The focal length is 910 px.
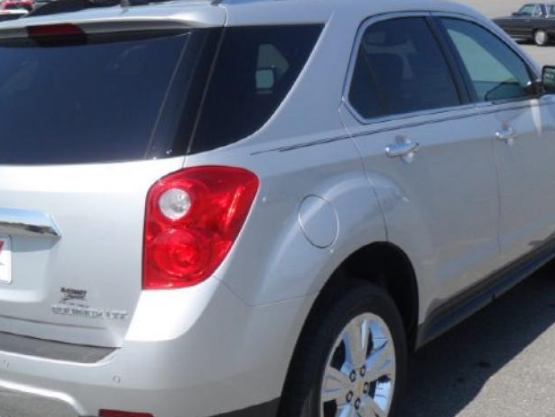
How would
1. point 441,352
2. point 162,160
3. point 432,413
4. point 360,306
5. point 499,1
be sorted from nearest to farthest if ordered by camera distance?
point 162,160, point 360,306, point 432,413, point 441,352, point 499,1

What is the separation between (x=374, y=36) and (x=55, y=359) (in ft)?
6.46

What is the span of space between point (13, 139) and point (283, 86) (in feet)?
3.29

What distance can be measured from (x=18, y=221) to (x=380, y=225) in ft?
4.51

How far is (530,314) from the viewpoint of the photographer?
18.1ft

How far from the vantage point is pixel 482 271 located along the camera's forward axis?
4479 millimetres

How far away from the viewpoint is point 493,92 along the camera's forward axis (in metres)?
4.81

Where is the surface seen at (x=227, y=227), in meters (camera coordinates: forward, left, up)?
(2.94, 0.16, -0.06)

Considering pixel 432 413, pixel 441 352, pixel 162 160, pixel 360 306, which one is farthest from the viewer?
pixel 441 352

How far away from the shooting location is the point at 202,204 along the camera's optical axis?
9.57 ft

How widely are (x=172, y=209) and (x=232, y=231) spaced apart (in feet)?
0.69

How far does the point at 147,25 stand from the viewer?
323cm

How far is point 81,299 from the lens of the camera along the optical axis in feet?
9.79

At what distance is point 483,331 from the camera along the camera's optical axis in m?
5.28

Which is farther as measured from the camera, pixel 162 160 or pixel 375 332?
pixel 375 332

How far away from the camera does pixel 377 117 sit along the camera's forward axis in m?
3.79

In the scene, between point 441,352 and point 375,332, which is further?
point 441,352

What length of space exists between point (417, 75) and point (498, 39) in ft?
3.68

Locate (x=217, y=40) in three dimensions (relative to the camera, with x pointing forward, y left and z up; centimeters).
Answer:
(320, 21, 59)

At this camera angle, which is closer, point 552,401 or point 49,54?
point 49,54

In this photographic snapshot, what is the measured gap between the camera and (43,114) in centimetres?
323

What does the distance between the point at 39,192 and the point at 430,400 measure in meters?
2.26

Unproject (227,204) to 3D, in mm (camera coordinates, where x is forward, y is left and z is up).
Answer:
(2960, 163, 12)
